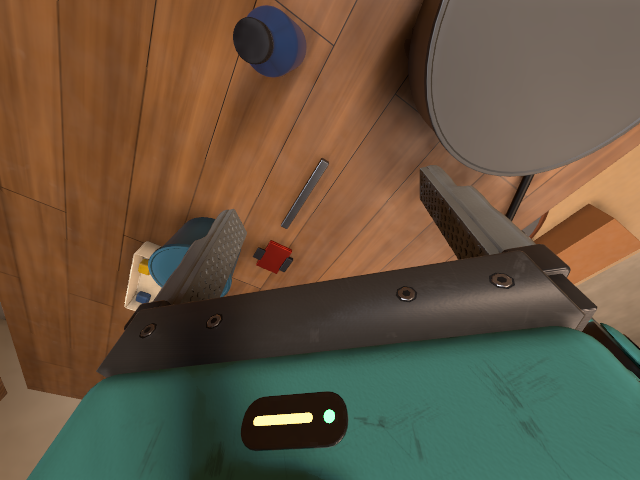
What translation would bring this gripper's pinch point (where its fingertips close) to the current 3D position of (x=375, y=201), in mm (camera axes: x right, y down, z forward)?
(116, -60, 378)

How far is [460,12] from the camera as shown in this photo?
0.252 m

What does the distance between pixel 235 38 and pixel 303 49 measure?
0.163 metres

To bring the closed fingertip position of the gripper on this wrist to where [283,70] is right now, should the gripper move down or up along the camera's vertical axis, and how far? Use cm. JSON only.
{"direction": "up", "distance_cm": 16.1}

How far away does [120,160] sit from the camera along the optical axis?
0.487 metres

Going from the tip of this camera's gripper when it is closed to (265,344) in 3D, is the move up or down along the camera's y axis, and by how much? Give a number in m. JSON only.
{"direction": "down", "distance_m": 0.047}

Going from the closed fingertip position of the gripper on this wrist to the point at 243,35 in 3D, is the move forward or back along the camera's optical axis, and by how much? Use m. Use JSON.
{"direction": "forward", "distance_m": 0.045}

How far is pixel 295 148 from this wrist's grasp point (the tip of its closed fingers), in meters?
0.351

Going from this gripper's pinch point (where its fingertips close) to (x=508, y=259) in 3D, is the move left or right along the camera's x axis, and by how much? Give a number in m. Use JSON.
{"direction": "right", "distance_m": 0.042}

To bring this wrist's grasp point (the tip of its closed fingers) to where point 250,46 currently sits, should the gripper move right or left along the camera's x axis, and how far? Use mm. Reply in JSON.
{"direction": "left", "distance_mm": 59}

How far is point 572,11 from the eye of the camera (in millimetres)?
249

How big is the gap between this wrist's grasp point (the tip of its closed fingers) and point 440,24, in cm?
25.9

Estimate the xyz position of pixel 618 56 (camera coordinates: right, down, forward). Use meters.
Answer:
(0.327, -0.201, 0.270)

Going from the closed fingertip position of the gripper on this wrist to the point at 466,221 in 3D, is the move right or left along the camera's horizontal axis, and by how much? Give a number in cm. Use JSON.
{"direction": "right", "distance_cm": 5.2}

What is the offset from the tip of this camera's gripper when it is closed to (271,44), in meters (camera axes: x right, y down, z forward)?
(-0.043, -0.138, 0.052)

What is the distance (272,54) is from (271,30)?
0.018 metres

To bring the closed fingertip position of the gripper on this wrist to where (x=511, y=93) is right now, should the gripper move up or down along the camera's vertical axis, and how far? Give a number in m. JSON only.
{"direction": "up", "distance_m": 0.152}

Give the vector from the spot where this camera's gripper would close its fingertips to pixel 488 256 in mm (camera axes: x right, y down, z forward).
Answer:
(39, 26, -90)

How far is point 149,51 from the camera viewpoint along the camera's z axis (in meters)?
0.380
